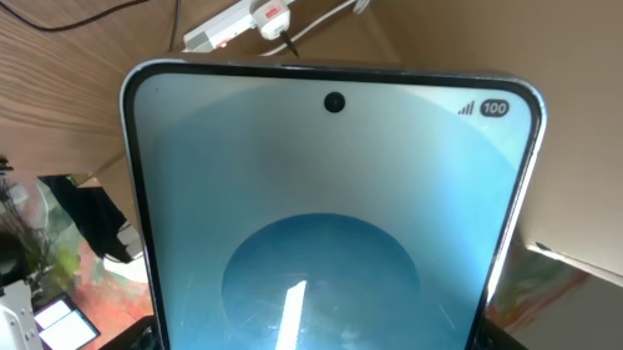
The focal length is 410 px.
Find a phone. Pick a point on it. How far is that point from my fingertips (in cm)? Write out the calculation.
Where the fingertips would meet: at (312, 336), depth: about 9.5 cm
Phone: at (330, 179), depth: about 7.3 cm
Ahead = object depth - fingertip depth = 7.3 - 9.5 = -2.2 cm
Right of the fingertips: about 0.4 cm
Down from the fingertips: about -3.6 cm
Total distance = sqrt(ahead^2 + right^2 + down^2) = sqrt((-2.2)^2 + 0.4^2 + (-3.6)^2) = 4.2 cm
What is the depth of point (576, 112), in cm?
59.1
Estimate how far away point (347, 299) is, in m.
0.083
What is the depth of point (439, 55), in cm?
83.5
